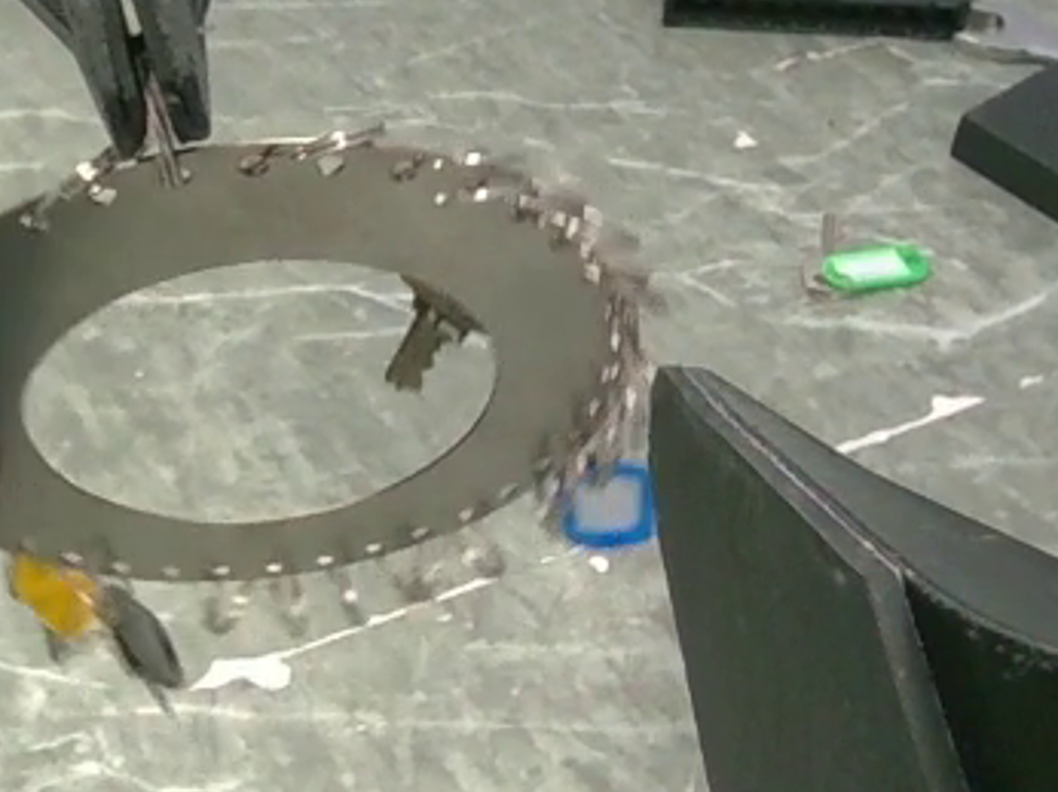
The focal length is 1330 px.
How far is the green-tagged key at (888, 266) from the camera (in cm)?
61.9
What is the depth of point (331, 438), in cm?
53.6
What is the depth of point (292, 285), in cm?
60.1
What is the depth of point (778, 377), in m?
0.55
